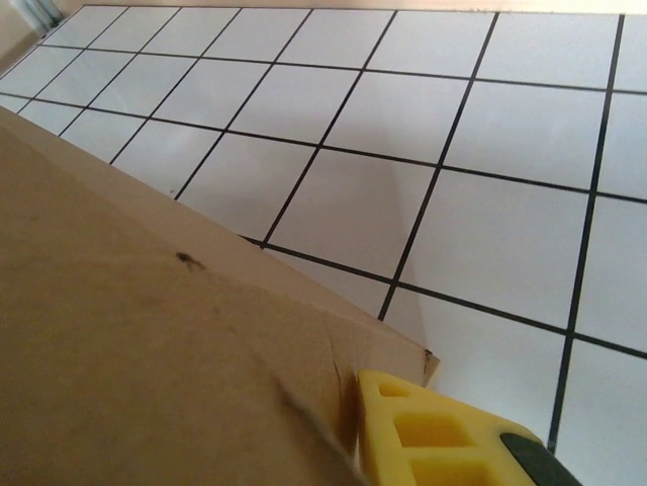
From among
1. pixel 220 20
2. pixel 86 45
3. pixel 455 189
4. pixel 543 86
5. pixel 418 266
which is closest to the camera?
pixel 418 266

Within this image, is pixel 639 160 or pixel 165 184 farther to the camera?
pixel 165 184

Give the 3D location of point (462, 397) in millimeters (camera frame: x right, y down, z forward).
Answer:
(74, 79, 210)

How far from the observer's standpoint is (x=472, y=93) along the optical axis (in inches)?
12.84

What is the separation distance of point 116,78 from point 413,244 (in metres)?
0.42

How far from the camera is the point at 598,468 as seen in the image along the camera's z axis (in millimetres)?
182

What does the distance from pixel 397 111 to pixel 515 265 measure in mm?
164

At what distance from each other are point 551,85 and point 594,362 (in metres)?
0.22

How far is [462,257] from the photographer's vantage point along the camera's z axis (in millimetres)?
252

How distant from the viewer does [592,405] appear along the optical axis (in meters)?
0.20

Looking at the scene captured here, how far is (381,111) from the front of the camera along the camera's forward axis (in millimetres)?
338

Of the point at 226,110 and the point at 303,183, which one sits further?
the point at 226,110

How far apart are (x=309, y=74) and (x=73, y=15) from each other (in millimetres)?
457

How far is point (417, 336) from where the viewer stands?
0.762 feet

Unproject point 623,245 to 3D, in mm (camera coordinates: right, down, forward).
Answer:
(177, -1, 234)

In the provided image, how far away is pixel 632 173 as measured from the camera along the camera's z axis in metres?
0.26

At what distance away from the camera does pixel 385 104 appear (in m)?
0.34
